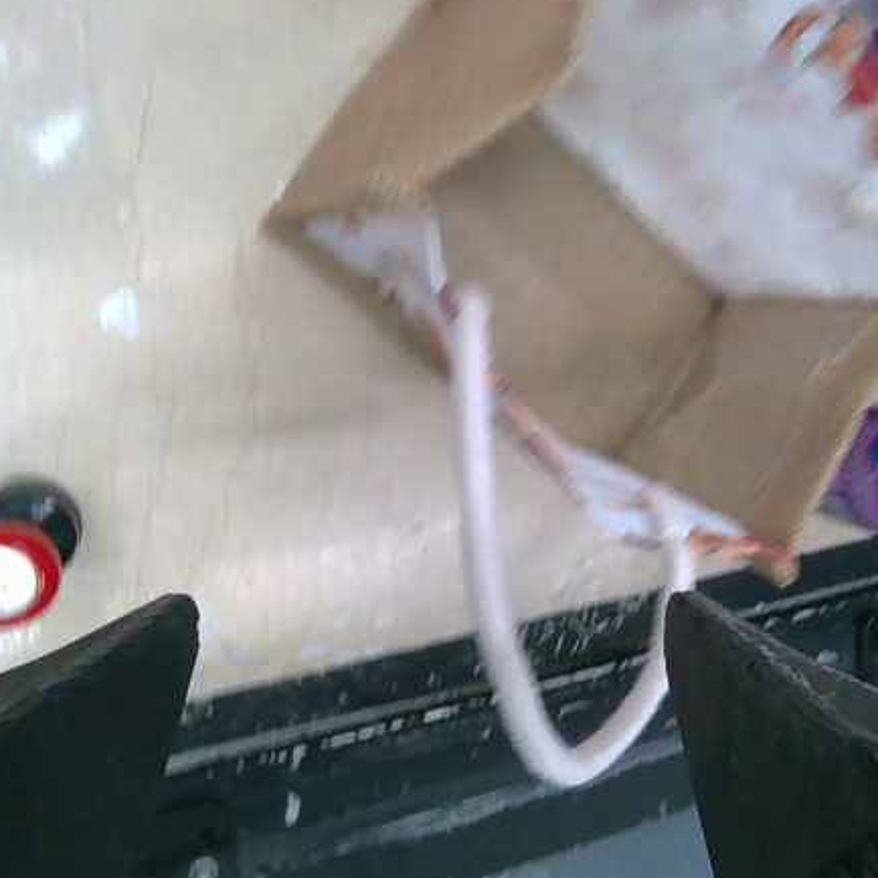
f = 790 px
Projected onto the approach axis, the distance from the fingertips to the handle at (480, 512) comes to 4 centimetres.
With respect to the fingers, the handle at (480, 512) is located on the right.
